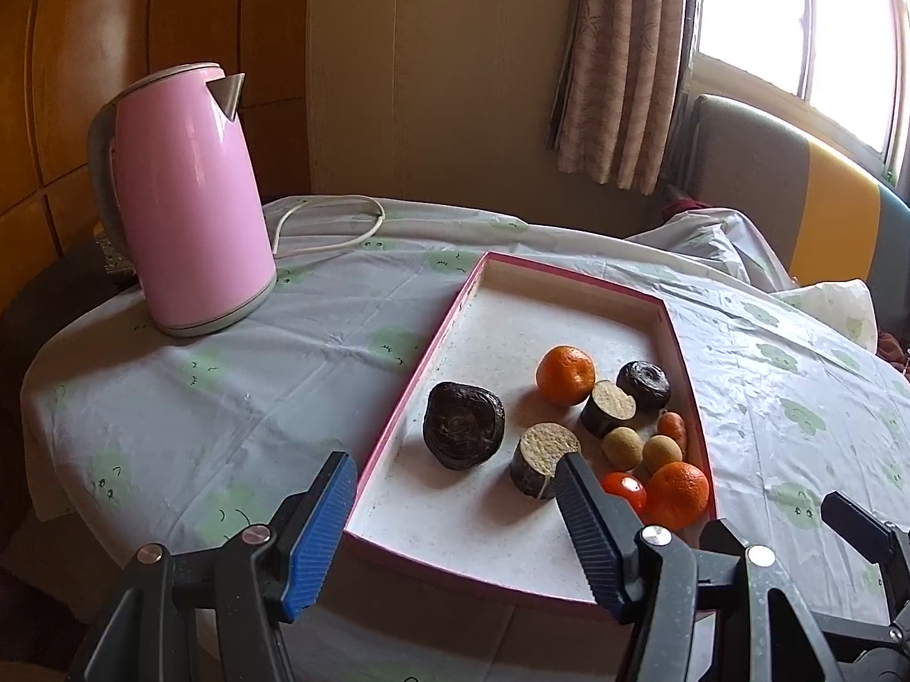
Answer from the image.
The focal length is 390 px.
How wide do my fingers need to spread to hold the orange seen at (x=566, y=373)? 3.9cm
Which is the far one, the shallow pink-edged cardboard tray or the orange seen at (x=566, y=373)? the orange
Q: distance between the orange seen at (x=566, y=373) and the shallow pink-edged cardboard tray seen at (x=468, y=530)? 11.5cm
